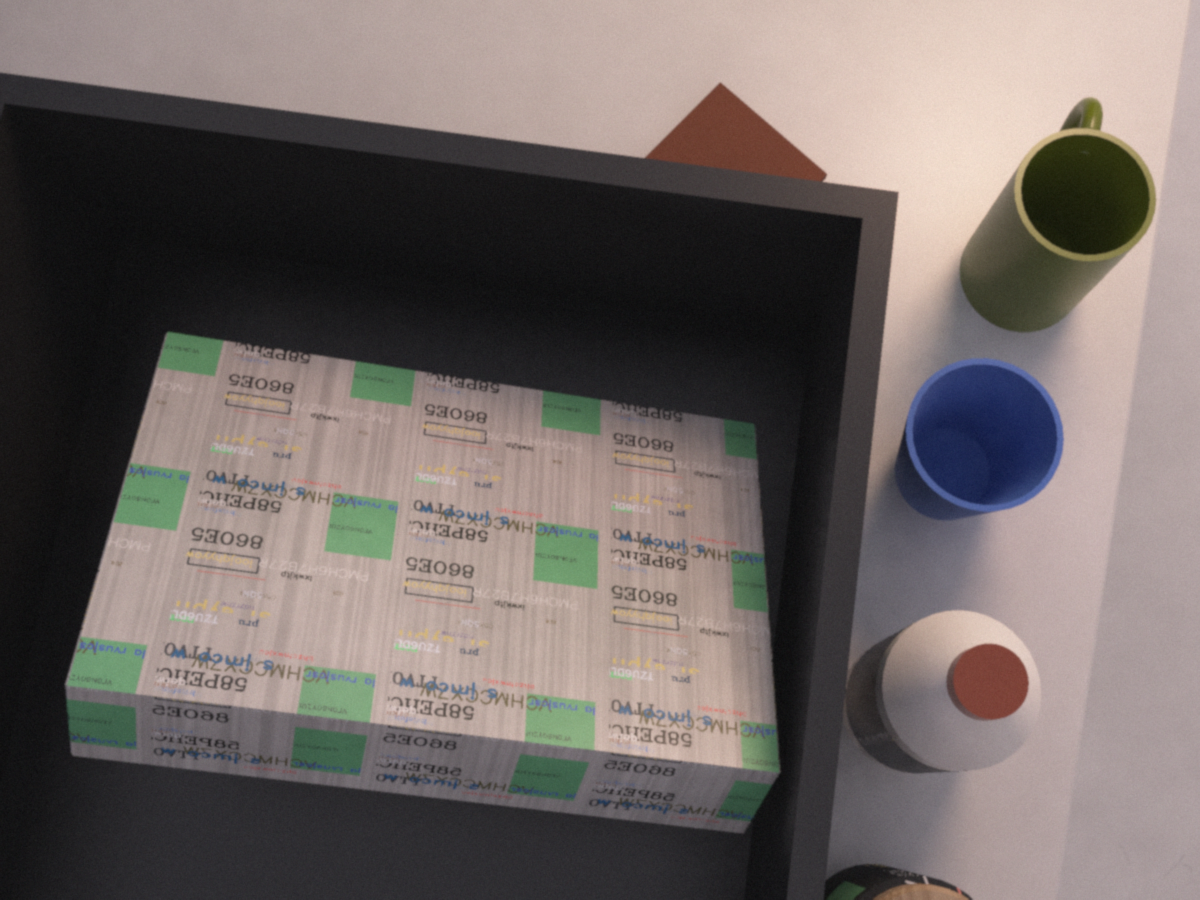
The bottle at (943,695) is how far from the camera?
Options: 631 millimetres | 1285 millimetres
631 millimetres
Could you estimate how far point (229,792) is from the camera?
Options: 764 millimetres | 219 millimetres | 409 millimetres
764 millimetres
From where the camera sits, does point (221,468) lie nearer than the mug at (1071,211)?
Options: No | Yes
Yes
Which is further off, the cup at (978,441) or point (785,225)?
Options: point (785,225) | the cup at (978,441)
the cup at (978,441)
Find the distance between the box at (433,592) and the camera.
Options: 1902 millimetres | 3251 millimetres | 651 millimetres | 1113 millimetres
651 millimetres
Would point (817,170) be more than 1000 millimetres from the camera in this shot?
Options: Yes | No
No
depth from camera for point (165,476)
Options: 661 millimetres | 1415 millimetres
661 millimetres
